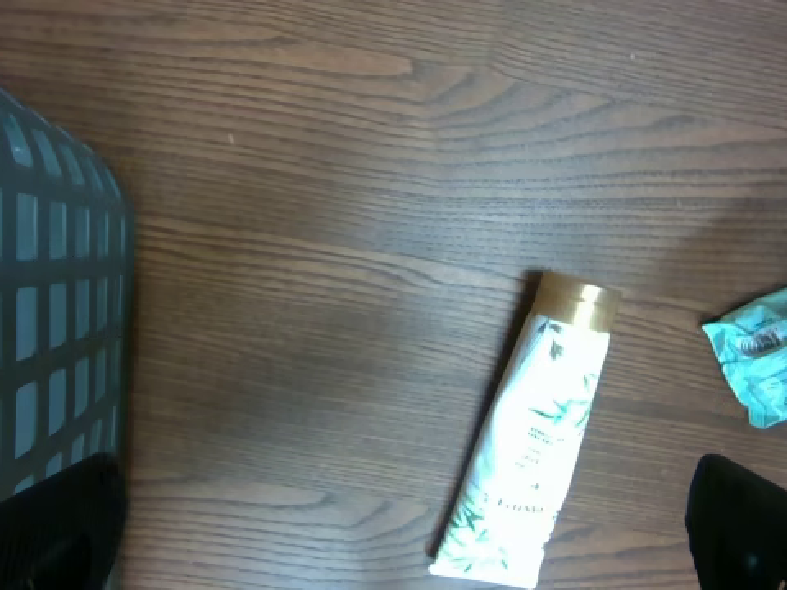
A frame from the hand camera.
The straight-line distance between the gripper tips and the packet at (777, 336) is 36.0 cm.
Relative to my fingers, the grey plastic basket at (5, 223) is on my left.
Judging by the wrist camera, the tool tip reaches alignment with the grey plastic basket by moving up.
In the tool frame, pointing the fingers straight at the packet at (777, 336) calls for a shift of 25.3 cm to the right and 10.6 cm down.
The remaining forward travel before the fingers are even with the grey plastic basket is 10.0 cm.
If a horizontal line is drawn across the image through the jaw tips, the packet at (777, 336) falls above it.
